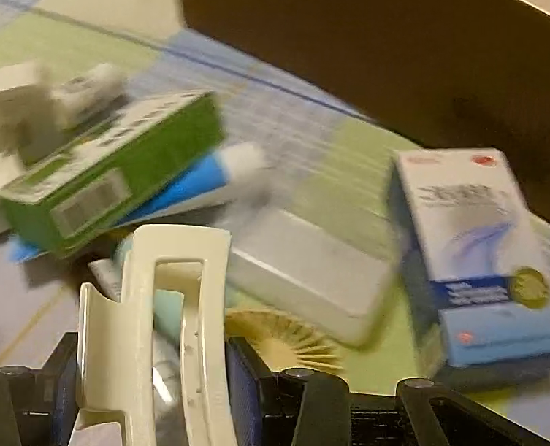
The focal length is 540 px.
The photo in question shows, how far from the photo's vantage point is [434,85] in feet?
0.986

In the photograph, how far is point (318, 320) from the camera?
263 mm

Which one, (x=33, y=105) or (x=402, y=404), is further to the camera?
(x=33, y=105)

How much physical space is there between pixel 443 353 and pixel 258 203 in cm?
13.5

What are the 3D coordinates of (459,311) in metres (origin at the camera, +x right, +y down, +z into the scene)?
(0.080, 0.037, 0.223)

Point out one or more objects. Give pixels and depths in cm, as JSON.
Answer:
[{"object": "open brown box", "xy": [413, 26], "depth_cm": 28.2}, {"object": "blue-white box", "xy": [478, 260], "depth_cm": 23.9}]

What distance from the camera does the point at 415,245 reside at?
0.252 meters

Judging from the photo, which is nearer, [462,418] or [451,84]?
[462,418]

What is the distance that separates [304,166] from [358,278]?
0.080 m

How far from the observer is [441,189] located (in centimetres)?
26.3

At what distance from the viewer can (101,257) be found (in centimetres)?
25.1

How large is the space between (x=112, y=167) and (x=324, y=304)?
4.80 inches

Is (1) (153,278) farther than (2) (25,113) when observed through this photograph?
No

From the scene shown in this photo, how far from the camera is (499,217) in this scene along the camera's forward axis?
0.255 metres

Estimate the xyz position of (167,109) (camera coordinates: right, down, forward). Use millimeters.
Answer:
(-54, -58, 271)

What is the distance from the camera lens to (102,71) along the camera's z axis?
1.089 ft

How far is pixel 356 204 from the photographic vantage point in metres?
0.309

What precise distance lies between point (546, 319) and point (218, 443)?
17.1cm
